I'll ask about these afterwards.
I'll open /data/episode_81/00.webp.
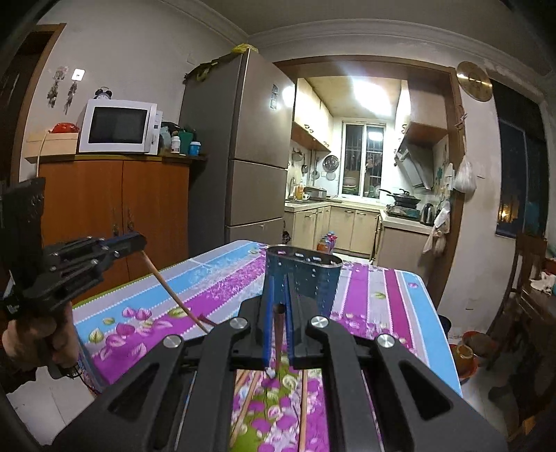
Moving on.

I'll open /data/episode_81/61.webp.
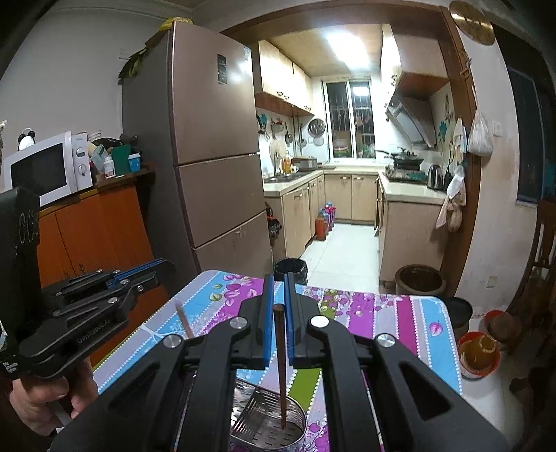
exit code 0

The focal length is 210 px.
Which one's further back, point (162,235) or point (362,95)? point (362,95)
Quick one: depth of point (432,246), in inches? 50.5 in
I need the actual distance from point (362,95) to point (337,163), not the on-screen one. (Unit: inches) 49.1 in
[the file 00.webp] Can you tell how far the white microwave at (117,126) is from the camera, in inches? 25.0 in
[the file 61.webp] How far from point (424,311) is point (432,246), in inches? 45.7 in
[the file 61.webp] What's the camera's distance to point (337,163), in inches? 123.2 in
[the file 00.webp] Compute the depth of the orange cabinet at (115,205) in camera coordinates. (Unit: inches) 28.3 in
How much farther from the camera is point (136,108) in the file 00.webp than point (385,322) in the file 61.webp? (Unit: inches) 9.6 in
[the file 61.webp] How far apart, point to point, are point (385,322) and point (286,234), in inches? 55.5 in
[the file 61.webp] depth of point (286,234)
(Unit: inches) 71.2 in
